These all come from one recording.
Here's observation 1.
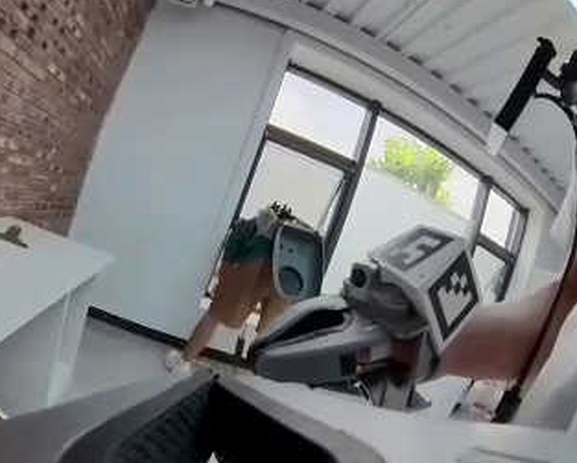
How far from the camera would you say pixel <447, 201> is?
approximately 2.97 m
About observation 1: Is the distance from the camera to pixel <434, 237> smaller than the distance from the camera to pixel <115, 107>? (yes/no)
yes
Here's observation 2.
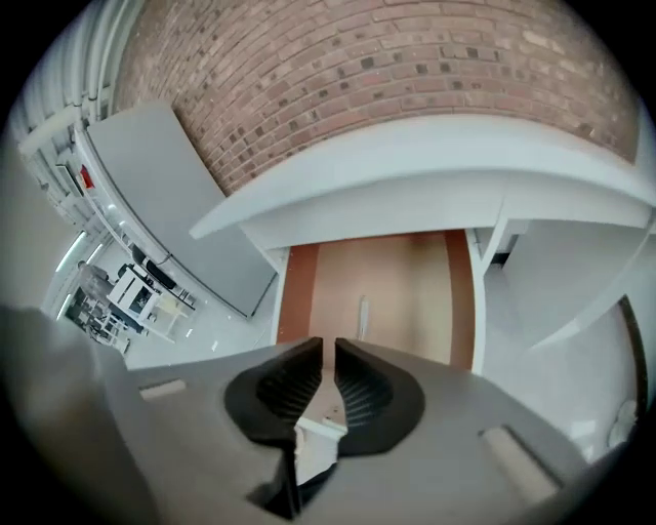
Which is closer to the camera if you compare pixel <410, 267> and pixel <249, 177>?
pixel <410, 267>
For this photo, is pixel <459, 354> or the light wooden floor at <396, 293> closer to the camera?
pixel <459, 354>
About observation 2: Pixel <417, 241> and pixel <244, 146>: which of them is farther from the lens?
pixel <244, 146>
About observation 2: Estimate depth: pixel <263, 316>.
approximately 1.05 m
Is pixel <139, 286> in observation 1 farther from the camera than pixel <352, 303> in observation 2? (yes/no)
yes
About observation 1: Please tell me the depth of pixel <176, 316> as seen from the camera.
approximately 1.97 m
